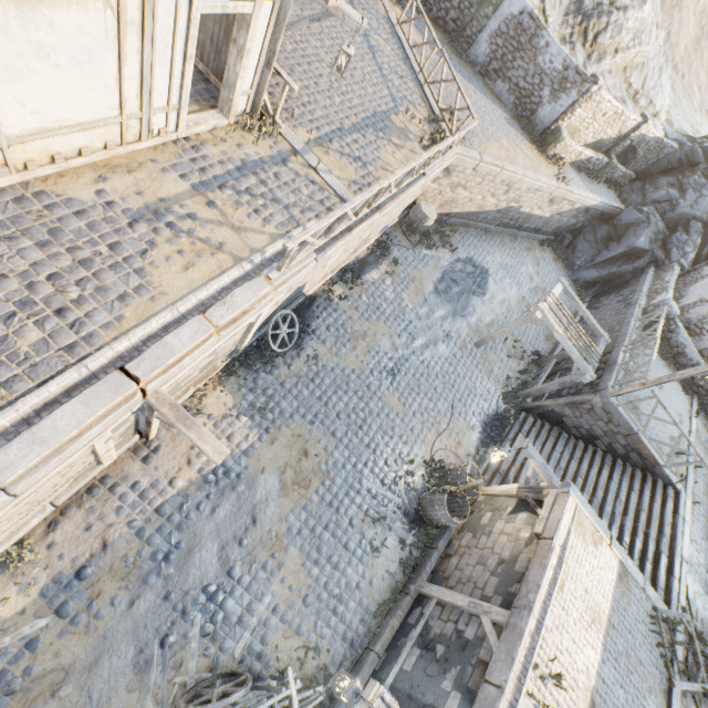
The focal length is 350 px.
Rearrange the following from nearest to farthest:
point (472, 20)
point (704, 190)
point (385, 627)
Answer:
point (385, 627), point (472, 20), point (704, 190)

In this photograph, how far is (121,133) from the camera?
6.09m

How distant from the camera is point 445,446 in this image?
1182cm

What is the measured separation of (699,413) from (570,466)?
7415 mm

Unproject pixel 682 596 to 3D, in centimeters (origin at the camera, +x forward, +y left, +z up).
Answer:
(948, -878, -650)

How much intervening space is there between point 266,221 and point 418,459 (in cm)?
808

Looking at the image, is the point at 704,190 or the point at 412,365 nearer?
the point at 412,365

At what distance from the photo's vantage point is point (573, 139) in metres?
19.5

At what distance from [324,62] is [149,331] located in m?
10.7

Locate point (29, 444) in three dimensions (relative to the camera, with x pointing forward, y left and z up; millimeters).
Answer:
(4160, 3816, -1060)

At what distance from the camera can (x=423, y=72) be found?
14000mm

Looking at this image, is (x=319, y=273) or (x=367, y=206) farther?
(x=319, y=273)

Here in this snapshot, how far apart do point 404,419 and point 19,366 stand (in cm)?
927

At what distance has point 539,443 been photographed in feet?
43.2

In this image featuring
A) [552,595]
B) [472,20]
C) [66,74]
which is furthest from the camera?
[472,20]

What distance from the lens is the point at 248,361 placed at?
9.55 m

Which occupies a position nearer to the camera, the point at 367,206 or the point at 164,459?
the point at 164,459

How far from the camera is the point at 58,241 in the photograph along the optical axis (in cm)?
529

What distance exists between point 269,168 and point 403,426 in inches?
318

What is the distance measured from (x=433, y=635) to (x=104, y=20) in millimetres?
12087

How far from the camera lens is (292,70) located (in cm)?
1005

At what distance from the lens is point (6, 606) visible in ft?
19.1

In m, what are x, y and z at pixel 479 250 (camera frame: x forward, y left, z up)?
(17.91, -6.35, 5.23)
